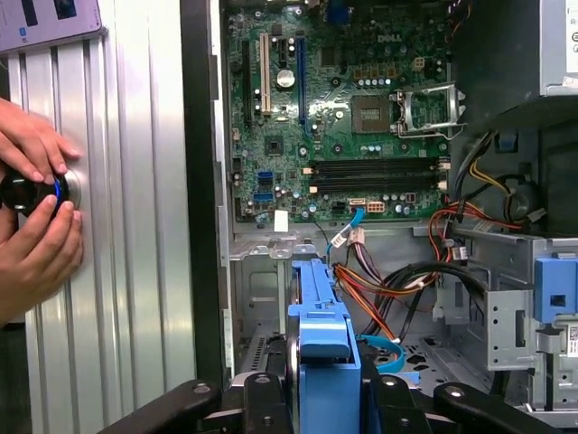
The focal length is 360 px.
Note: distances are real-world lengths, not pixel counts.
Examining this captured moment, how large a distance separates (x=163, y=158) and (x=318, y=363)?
37.3cm

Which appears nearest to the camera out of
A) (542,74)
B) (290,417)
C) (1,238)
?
(290,417)

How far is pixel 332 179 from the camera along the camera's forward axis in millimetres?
407

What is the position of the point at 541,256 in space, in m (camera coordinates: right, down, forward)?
(0.189, 0.026, 0.264)

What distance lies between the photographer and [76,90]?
0.432 meters

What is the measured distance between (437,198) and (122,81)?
40.1 centimetres

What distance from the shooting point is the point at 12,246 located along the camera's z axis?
381mm

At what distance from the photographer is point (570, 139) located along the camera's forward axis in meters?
0.365

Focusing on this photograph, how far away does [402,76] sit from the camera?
405 mm

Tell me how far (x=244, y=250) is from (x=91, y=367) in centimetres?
31.1

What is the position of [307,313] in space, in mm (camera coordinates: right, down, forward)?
(8, 37, 144)

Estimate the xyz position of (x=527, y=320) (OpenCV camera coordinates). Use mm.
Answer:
(180, 75, 266)

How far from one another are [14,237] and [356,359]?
16.22 inches

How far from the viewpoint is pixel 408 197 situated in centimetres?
40.5

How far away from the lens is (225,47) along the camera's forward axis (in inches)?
15.71

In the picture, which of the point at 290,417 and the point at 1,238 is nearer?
the point at 290,417

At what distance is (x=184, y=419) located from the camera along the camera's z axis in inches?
3.83

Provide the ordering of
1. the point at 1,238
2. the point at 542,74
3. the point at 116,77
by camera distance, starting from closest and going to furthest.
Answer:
the point at 542,74 < the point at 1,238 < the point at 116,77

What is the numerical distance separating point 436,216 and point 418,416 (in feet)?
1.124

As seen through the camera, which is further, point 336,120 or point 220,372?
point 336,120

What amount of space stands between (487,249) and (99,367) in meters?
0.467

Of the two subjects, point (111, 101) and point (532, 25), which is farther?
point (111, 101)

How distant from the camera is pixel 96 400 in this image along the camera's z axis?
0.449 m
